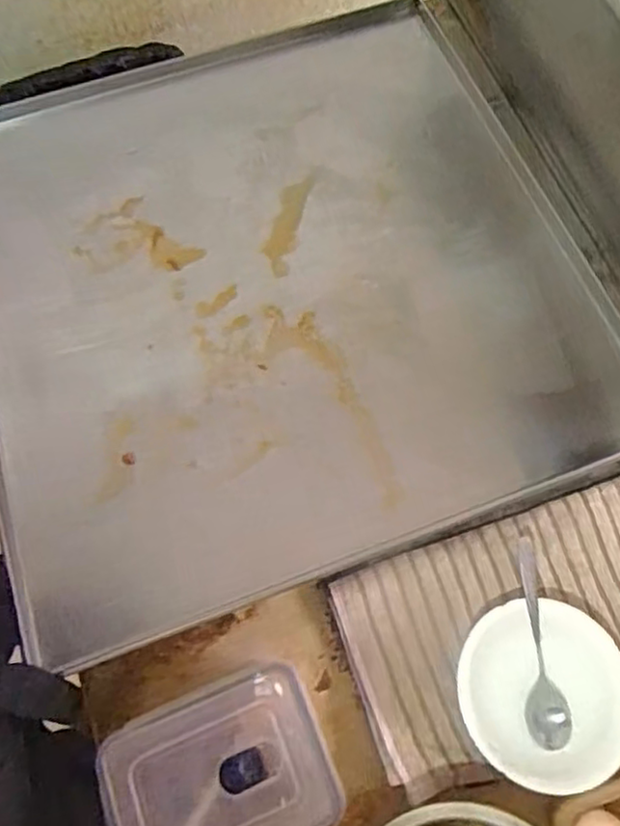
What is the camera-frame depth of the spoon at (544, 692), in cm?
54.0
